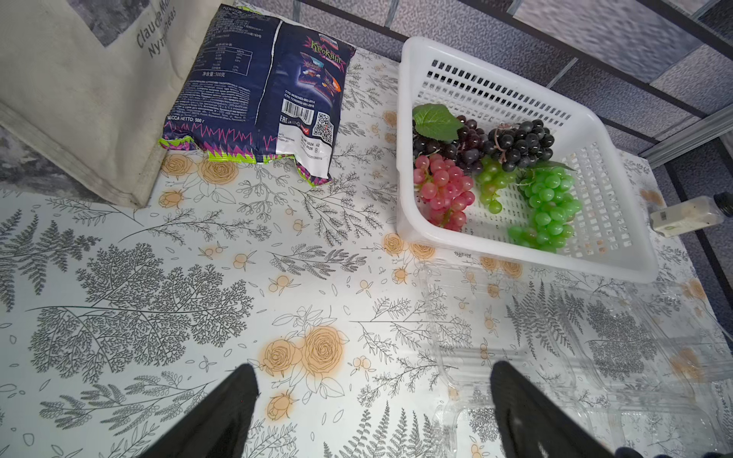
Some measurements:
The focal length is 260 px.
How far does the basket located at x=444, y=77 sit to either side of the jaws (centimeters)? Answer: 10.5 cm right
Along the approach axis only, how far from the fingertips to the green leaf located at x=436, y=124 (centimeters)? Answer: 30.6 cm
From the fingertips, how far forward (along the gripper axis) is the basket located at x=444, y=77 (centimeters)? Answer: 35.3 cm
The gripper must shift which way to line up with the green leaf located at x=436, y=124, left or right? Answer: right
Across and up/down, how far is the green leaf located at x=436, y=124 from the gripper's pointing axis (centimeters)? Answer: 9.0 cm right / 4.7 cm up
